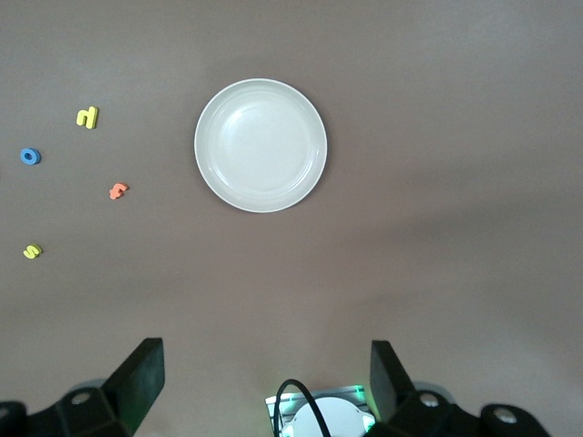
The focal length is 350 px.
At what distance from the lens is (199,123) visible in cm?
51.6

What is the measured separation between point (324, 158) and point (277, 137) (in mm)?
80

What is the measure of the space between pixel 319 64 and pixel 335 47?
1.27 inches

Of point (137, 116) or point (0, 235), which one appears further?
point (0, 235)

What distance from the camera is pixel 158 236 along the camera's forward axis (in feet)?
1.95

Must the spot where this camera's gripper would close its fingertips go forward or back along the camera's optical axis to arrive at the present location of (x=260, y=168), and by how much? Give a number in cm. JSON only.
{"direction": "forward", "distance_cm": 39.4}

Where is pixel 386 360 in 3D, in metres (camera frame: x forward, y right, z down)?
(0.128, 0.034, 0.051)

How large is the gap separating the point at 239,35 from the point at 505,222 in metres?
0.52

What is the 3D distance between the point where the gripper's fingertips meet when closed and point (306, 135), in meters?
0.42

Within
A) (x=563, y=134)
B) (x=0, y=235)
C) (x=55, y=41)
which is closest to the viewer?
(x=55, y=41)

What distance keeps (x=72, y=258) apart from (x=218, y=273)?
0.25 metres

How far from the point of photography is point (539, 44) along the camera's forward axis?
1.678 feet

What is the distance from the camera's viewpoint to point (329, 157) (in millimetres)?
558

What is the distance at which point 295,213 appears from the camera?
58.5 cm

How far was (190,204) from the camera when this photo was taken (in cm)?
57.9

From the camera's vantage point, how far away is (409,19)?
500mm

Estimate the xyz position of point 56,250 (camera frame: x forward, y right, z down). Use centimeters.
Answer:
(60.0, -40.9, 5.3)

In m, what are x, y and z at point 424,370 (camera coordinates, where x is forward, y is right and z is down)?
(0.682, 0.255, 0.293)

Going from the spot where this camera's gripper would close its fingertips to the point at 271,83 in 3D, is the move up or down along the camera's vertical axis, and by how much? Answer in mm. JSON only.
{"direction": "up", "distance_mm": 256}

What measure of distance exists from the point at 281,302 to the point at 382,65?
0.42 m

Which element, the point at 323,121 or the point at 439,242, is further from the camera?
the point at 439,242

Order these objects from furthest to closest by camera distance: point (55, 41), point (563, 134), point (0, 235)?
point (0, 235)
point (563, 134)
point (55, 41)

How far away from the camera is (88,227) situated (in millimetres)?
588

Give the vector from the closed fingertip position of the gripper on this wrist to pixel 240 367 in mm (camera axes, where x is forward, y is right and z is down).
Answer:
(512, -93, 224)

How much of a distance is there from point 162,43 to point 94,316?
485 millimetres

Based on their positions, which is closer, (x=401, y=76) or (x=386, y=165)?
(x=401, y=76)

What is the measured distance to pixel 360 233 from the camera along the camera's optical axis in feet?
1.96
